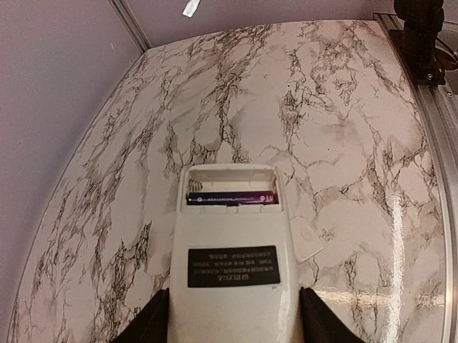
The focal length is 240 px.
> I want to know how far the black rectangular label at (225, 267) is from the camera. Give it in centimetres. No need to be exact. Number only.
9
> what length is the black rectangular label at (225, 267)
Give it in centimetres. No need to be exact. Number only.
4
